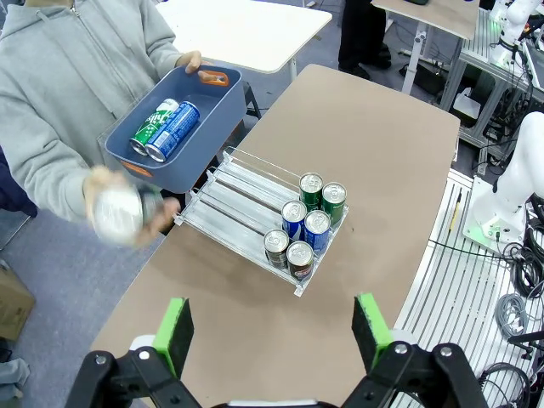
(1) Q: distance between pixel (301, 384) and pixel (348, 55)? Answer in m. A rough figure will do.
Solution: 2.29 m.
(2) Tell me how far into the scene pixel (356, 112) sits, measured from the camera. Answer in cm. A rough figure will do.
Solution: 93 cm.
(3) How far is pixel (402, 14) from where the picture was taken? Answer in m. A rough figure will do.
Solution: 1.31 m.
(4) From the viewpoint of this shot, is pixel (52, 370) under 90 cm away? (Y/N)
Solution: N.
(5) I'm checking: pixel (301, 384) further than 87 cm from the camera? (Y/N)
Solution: N.
